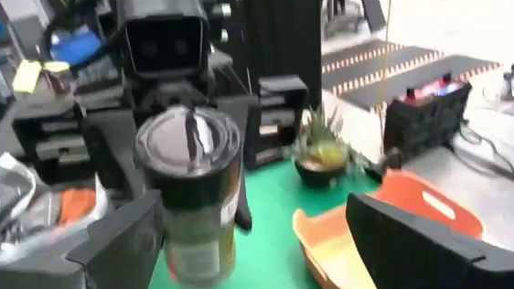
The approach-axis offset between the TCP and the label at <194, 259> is 1.7 centimeters.
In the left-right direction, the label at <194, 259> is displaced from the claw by 2.8 centimeters to the left.
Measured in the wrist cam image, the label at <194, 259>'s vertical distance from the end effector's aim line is 4.1 centimeters down.
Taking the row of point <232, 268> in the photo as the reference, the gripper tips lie above it.
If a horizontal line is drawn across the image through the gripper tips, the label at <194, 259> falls below it.
